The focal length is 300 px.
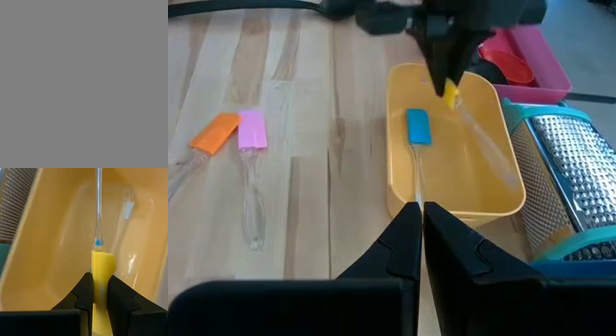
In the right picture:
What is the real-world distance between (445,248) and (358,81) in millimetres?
419

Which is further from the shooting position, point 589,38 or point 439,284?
point 589,38

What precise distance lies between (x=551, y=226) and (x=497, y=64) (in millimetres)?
330

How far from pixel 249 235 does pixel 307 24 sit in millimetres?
364

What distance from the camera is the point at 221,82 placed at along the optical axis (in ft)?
1.337

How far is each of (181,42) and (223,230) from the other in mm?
294

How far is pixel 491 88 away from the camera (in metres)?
0.392

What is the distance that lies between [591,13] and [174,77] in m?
3.469

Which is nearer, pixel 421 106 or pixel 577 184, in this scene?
pixel 577 184

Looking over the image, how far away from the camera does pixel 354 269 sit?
0.063m

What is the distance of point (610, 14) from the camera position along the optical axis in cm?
284.8

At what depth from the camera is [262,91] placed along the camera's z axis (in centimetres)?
41.5

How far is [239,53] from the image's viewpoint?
441mm

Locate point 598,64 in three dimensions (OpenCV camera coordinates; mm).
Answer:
(1609, -813, 2320)

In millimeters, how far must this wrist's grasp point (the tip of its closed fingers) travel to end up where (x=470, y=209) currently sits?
282

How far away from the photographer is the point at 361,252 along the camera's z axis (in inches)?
12.95

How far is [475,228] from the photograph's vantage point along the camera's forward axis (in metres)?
0.372

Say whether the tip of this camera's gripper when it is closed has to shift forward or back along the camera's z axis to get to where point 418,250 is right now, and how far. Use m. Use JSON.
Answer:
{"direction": "back", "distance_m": 0.038}

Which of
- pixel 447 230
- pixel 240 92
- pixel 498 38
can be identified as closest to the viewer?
pixel 447 230

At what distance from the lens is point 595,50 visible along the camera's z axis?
95.60 inches

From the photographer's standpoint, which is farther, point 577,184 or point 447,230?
point 577,184

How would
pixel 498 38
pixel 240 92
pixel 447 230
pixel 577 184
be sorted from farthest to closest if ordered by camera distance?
1. pixel 498 38
2. pixel 240 92
3. pixel 577 184
4. pixel 447 230

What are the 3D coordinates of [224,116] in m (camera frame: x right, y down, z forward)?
(-0.205, -0.064, 0.376)

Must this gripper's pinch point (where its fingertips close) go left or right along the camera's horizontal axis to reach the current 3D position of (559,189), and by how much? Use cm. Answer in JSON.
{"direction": "right", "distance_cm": 16.2}

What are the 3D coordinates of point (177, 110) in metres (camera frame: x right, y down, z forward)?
(-0.261, -0.070, 0.373)

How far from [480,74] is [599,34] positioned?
2865mm

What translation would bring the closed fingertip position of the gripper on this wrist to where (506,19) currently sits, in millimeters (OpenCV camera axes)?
(83, -143, 143)
